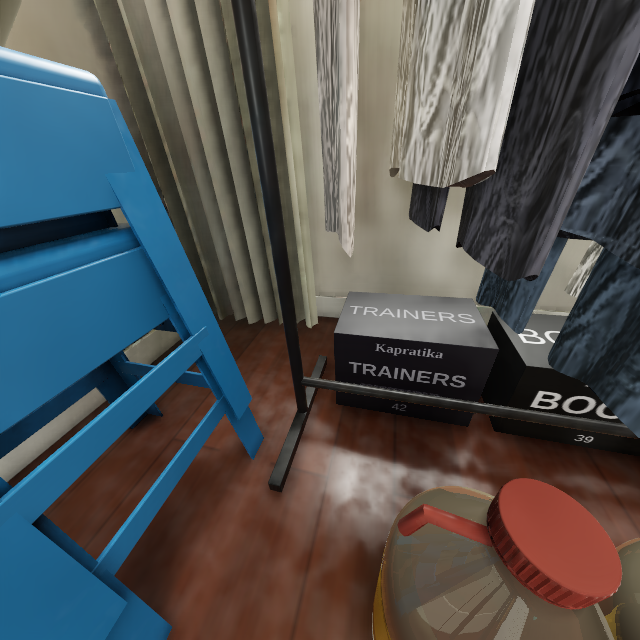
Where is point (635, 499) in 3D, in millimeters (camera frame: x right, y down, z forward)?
(536, 305, 424)

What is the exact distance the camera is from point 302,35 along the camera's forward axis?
0.60 m

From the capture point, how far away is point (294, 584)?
1.189 feet

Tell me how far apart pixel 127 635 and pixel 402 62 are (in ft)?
2.40

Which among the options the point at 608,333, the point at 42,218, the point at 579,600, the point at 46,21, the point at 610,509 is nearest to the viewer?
the point at 579,600

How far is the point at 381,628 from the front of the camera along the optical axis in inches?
9.30

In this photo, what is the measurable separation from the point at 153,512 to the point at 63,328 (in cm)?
24.5

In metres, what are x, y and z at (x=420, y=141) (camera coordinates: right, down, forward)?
(0.102, -0.180, 0.252)

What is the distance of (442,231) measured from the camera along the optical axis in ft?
2.43

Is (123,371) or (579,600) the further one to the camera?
(123,371)

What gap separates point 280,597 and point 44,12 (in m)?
1.16

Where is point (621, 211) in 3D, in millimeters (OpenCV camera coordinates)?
(255, -92, 211)

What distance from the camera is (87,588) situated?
0.23 metres

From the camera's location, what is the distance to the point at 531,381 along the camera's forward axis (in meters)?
0.46

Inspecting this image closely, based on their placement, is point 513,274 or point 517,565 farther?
point 513,274

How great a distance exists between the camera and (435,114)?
9.02 inches

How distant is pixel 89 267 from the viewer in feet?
0.75

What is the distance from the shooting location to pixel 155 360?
82.4 cm

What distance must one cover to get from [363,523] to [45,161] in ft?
1.94

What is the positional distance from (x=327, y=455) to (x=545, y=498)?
43.3 cm

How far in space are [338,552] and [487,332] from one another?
1.506 ft

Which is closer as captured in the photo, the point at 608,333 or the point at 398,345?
the point at 608,333

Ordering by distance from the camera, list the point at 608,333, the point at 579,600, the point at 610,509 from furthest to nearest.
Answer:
the point at 610,509 > the point at 608,333 > the point at 579,600
